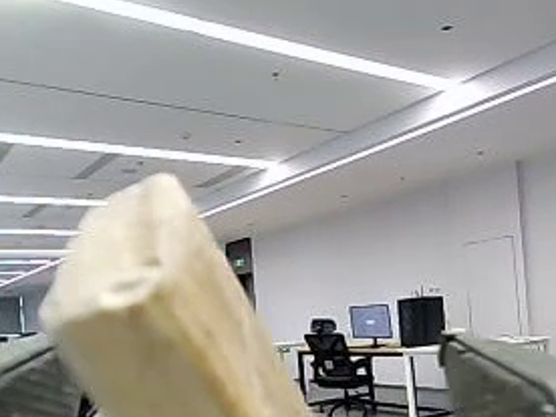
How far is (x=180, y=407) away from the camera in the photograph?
0.241ft

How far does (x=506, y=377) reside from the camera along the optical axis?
0.08m

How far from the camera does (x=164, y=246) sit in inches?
3.08

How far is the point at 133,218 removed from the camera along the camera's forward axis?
0.09m

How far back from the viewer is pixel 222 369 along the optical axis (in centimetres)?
7.6

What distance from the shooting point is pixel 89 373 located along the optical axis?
0.07 meters

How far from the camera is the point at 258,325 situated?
100mm

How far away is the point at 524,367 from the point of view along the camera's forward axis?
80 millimetres
